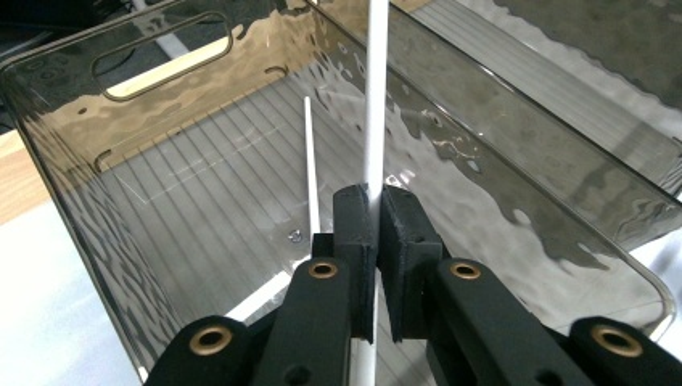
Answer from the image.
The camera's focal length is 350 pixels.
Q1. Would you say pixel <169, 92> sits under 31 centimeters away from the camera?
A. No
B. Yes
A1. B. Yes

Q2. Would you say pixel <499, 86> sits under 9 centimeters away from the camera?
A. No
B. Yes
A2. A. No

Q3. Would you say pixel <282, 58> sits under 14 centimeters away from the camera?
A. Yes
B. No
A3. B. No

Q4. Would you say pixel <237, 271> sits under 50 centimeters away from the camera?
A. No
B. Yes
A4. B. Yes

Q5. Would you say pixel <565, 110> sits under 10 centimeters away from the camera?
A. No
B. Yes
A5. A. No

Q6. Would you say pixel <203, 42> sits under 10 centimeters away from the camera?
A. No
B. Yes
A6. A. No

